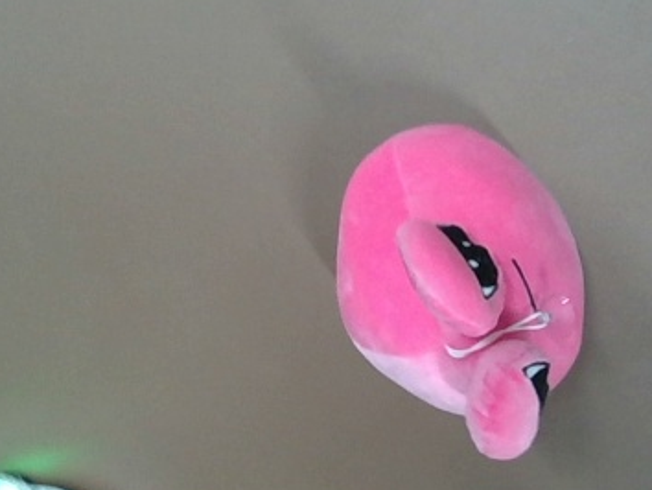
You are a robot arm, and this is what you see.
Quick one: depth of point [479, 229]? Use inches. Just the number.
14.6
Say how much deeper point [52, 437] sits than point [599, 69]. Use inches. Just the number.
8.0
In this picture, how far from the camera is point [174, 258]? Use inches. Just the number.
22.4
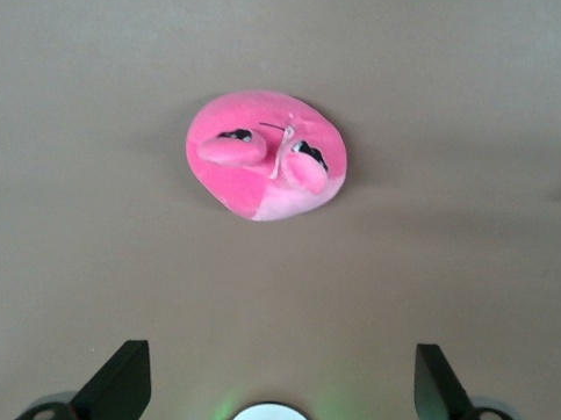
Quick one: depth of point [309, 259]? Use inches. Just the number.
25.1
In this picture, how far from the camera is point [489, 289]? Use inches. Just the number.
24.4
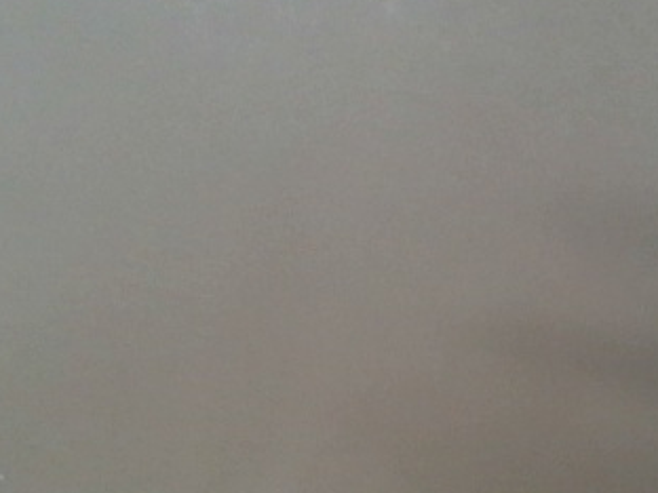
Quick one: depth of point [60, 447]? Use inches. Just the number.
27.5
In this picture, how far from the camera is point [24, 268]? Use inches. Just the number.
26.1
